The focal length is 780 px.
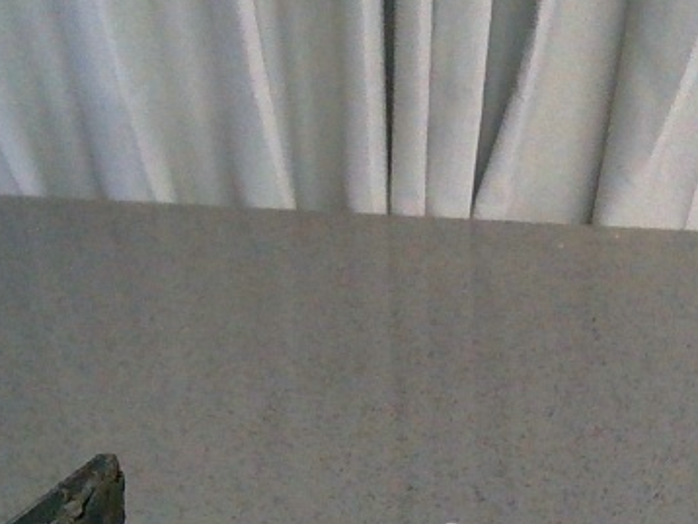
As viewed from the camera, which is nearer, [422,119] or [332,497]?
[332,497]

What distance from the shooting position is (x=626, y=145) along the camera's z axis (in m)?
0.605

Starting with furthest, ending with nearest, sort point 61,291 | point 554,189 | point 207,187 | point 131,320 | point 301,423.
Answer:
point 207,187 → point 554,189 → point 61,291 → point 131,320 → point 301,423

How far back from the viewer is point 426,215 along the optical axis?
0.687 metres

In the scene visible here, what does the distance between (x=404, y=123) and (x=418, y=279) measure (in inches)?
5.38

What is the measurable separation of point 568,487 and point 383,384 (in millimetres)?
134

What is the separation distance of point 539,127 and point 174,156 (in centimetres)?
33.8

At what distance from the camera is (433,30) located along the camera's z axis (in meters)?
0.595

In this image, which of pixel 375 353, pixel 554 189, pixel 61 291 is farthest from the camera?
pixel 554 189

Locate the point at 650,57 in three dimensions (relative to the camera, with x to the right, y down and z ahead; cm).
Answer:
(21.9, -14.8, 56.2)

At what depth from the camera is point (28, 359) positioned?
530 mm

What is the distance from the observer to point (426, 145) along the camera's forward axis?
2.136ft

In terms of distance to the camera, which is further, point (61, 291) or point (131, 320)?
point (61, 291)

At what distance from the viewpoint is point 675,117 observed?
1.885 ft

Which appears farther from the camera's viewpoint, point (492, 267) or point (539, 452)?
point (492, 267)

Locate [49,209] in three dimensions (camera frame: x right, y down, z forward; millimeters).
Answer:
(-279, -49, 742)

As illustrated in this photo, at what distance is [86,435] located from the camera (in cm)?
45.8

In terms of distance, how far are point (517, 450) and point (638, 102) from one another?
302 millimetres

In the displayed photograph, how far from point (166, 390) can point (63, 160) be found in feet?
1.215

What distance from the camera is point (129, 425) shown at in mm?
465

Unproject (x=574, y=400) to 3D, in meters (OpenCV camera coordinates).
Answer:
(0.136, 0.084, 0.460)

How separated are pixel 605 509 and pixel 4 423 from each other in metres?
0.351

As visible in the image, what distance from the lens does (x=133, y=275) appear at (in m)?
0.626
